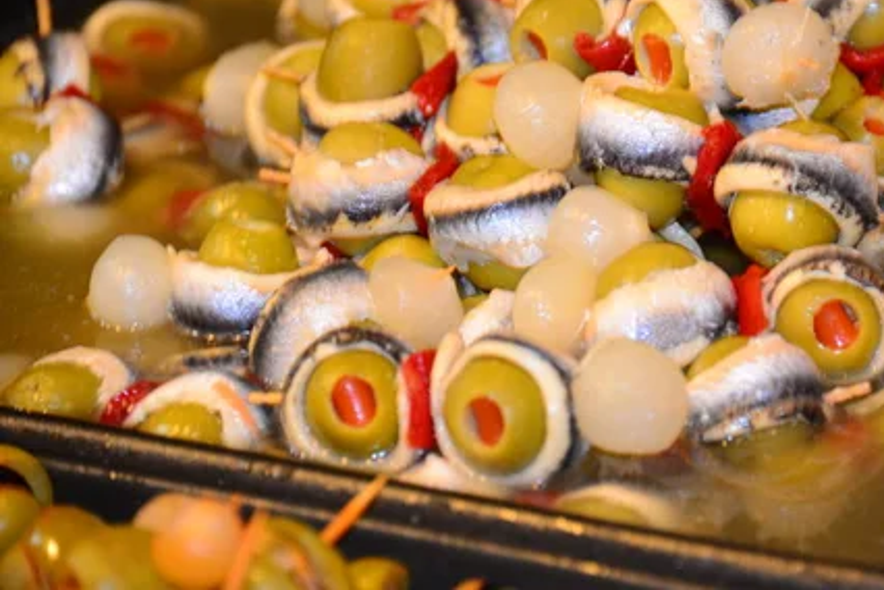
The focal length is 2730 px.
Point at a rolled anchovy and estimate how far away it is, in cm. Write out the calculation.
Location: (808, 175)
Opposite edges: (731, 156), (876, 194)
Span in the image = sqrt((876 - 731)^2 + (194 - 156)^2) = 150 px
True span: about 2.6 cm
Depth = focal length * true span / span in the image = 2730 * 2.6 / 150 = 47.3 cm
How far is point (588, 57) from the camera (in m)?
0.508
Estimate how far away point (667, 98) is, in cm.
48.5
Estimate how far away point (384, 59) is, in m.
0.520
